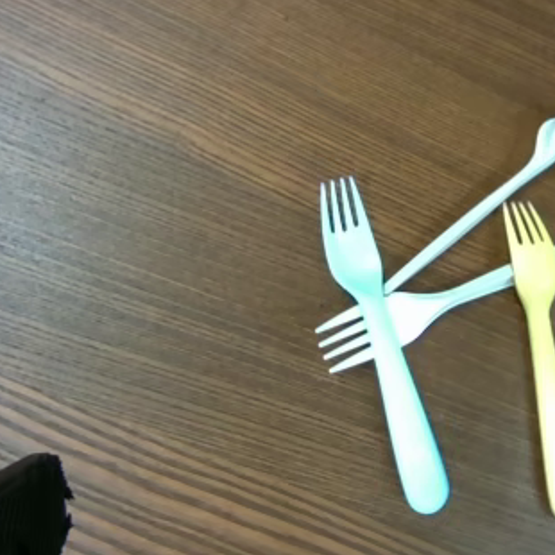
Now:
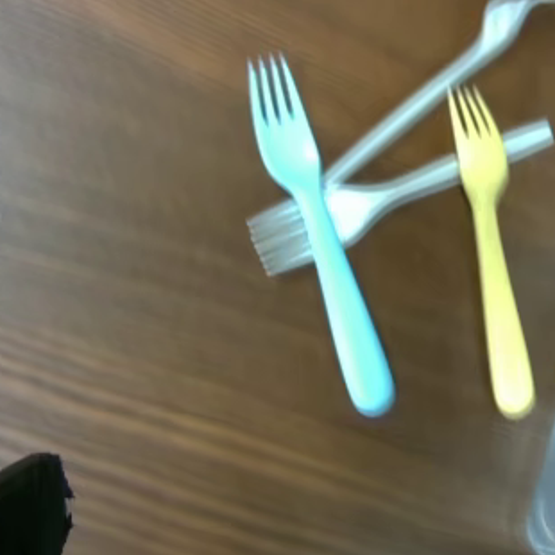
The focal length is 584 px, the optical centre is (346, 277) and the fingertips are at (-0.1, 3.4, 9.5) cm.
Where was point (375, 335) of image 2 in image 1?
[431, 436]
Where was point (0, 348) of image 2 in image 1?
[84, 435]
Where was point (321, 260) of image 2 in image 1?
[382, 363]
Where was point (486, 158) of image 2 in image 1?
[539, 266]
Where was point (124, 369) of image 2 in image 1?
[192, 460]
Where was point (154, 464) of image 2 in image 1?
[217, 554]
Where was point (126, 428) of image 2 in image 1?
[192, 516]
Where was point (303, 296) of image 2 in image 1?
[364, 396]
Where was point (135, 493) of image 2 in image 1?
out of view
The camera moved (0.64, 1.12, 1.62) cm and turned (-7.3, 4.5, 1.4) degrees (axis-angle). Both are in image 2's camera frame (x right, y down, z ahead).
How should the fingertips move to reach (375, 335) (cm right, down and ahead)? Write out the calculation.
Match in image 1: (431, 436)
Lens distortion: small
Without the rotation = (431, 436) rotated by (7.3, -4.5, -1.4) degrees = (386, 356)
Disparity in y = 356 − 335 = 21 px
Pixels from centre = 356 − 277 = 79 px
Depth = (focal length × move down − pixels from centre × move ahead) ÷ disparity = (584 × 1.12 − 79 × 1.62) ÷ 21 = (654.08 − 127.98) ÷ 21 = 526.1 ÷ 21 = 25.1 cm
Right of the camera = (x − centre x) × depth ÷ focal length = (375 − 346) × 25.1 ÷ 584 = 1.2 cm
Down from the camera = (y − centre y) × depth ÷ focal length = (335 − 277) × 25.1 ÷ 584 = 2.5 cm
From the fingertips = (right, down, depth) − fingertips = (1.2, 2.5, 25.1) − (-0.1, 3.4, 9.5) = (1.3, -0.9, 15.6) cm
Between the fingers? no
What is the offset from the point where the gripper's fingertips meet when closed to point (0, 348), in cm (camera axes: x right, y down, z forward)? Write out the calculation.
Match in image 1: (84, 435)
Lens distortion: small
Without the rotation = (84, 435) rotated by (7.3, -4.5, -1.4) degrees = (38, 369)
Disparity in x = 38 − 0 = 38 px
Pixels from centre = 38 − 346 = -308 px
Depth = (focal length × move right − pixels from centre × move ahead) ÷ disparity = (584 × 0.64 − (-308) × 1.62) ÷ 38 = (373.76 − (-498.96)) ÷ 38 = 872.72 ÷ 38 = 23.0 cm
Right of the camera ≈ -13.8 cm
Down from the camera ≈ 2.8 cm
From the fingertips = (right, down, depth) − fingertips = (-13.8, 2.8, 23.0) − (-0.1, 3.4, 9.5) = (-13.7, -0.6, 13.5) cm
Between the fingers? no
